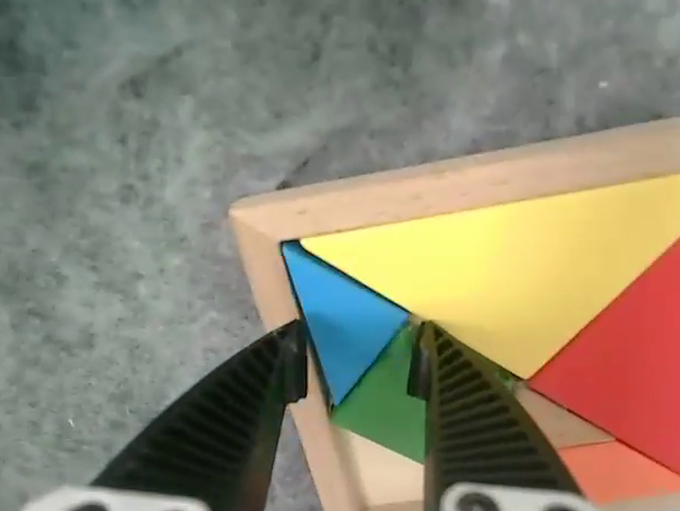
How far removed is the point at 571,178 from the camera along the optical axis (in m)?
0.116

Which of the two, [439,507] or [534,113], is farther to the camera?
[534,113]

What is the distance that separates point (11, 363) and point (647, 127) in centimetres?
17.6

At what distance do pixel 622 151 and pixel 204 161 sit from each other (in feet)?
0.312

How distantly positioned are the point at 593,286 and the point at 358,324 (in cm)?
5.9

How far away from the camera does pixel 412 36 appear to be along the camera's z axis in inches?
4.46

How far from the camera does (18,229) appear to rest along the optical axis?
0.128m

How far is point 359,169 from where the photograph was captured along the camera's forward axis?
12.6 centimetres

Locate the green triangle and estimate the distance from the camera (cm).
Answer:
(379, 409), 14.5 cm

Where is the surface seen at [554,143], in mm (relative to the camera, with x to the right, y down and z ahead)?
(49, -26, 119)

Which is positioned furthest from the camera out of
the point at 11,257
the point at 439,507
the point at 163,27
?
the point at 11,257

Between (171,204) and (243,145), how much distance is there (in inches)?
0.94

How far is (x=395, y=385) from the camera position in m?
0.141

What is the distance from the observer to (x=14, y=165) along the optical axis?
12.1 cm

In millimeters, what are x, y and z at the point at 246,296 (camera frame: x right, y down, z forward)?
(-26, 11, 139)

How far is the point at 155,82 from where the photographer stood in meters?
0.115

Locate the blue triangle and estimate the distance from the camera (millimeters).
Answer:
(340, 324), 132 millimeters

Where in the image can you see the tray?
(430, 194)

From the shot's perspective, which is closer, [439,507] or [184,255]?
[439,507]

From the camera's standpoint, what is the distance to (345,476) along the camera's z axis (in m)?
0.165

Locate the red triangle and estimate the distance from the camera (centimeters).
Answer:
[634, 347], 13.6 centimeters
